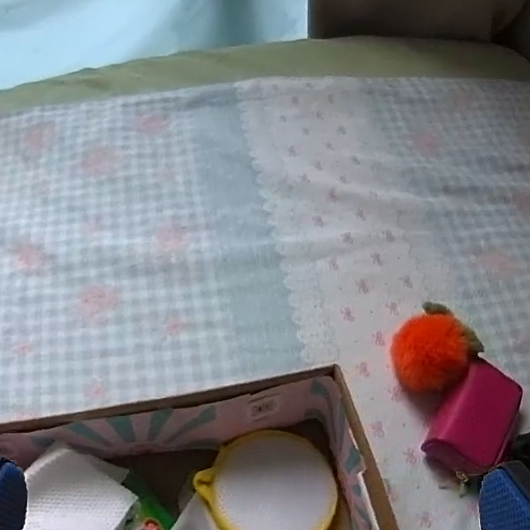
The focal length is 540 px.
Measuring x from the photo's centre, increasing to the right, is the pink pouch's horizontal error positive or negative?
positive

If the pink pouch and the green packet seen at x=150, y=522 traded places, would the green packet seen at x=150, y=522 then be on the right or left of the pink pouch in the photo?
right

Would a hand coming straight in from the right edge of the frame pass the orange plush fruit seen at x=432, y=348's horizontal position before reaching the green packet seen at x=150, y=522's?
yes

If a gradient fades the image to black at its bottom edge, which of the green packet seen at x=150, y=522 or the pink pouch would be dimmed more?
the green packet

